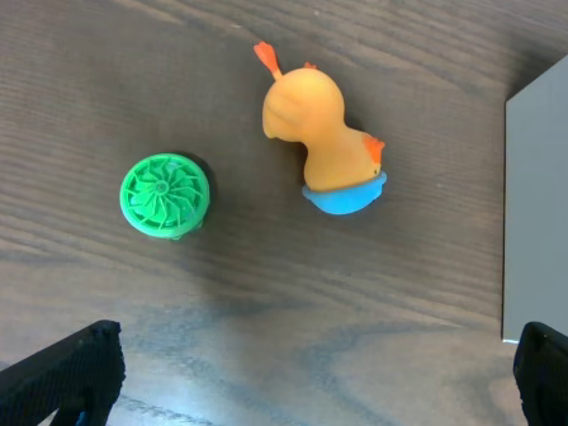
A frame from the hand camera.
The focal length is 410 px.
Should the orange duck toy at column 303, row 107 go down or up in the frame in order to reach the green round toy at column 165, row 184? Down.
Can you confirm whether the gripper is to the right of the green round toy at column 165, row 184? Yes.
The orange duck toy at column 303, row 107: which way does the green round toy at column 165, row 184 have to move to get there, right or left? Right.
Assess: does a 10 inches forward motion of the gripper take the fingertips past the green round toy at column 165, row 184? Yes.
